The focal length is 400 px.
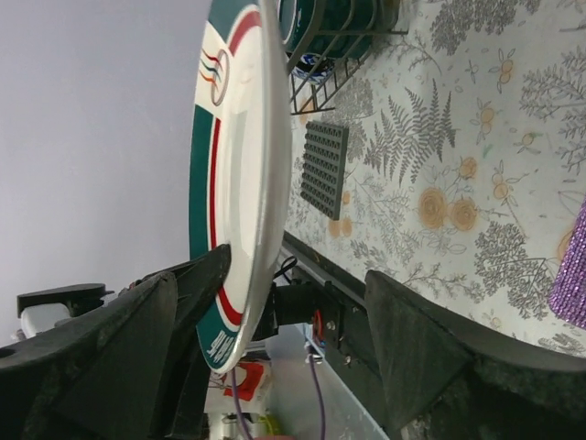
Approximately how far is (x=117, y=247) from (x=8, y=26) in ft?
1.481

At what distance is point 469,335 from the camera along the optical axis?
82 millimetres

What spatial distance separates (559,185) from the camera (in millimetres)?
264

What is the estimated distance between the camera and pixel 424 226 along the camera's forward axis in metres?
0.392

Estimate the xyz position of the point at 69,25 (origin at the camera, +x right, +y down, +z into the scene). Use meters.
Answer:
(-0.417, -0.362, 0.713)

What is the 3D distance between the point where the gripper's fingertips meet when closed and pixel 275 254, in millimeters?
12

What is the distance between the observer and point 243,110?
0.226 metres

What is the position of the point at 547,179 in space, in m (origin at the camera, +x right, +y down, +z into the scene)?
(0.170, -0.027, 0.273)

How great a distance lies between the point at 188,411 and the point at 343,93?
0.435 meters

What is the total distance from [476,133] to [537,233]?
0.312ft

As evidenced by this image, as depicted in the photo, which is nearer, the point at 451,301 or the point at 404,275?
the point at 451,301

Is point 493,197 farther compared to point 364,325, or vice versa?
point 364,325

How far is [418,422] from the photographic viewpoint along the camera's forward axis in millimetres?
85

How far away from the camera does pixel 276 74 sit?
13.1 cm

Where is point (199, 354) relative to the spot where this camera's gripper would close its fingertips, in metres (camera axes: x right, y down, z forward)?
(-0.052, 0.066, 0.100)

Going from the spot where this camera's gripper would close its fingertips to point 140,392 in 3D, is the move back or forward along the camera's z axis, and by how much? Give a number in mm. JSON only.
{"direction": "back", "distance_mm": 54}

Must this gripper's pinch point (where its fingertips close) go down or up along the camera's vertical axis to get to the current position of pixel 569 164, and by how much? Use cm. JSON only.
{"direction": "up", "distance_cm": 5.5}

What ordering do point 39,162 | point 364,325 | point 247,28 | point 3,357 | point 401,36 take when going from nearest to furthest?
point 3,357
point 247,28
point 401,36
point 364,325
point 39,162

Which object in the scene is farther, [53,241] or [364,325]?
[53,241]

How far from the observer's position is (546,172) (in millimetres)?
272

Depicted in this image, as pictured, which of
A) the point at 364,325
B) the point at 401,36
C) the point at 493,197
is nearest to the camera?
the point at 493,197

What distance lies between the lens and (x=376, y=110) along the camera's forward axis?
466 millimetres

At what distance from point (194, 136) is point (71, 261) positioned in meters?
0.650

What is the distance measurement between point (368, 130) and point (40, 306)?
480 mm

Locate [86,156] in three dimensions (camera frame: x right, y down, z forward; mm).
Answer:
(-411, -127, 766)

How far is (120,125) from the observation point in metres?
0.775

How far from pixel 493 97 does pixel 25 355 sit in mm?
338
